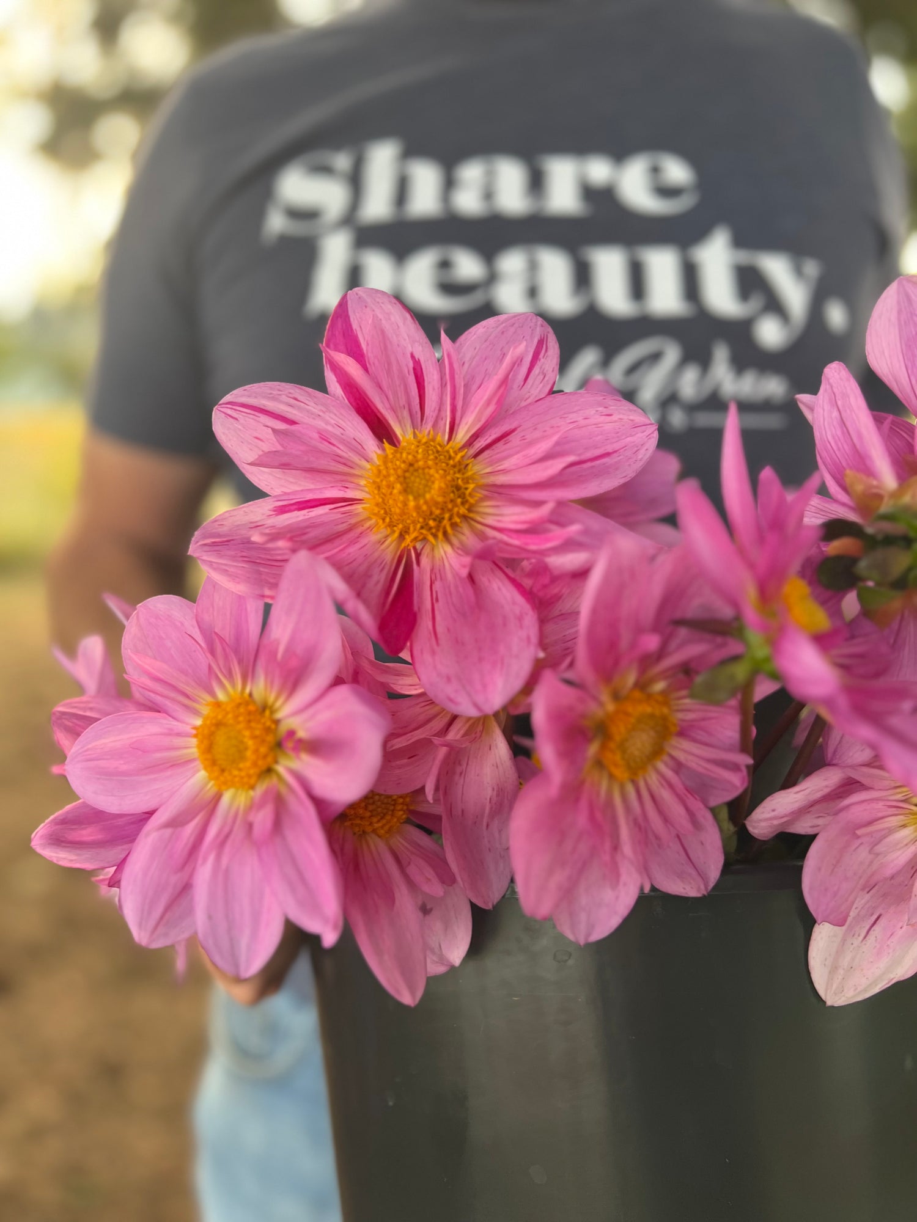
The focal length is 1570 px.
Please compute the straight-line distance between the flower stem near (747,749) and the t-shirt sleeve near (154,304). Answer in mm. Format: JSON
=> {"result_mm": 755}
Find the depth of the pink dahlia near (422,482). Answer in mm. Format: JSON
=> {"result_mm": 391}
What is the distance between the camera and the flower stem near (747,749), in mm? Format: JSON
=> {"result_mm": 386}
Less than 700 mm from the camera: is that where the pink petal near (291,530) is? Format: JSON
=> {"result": true}
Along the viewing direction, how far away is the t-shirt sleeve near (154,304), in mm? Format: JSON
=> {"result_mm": 1049}
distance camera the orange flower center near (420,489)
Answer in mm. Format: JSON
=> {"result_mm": 390}
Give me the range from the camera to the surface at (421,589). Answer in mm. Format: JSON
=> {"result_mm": 380}
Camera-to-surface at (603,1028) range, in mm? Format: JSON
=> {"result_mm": 403}
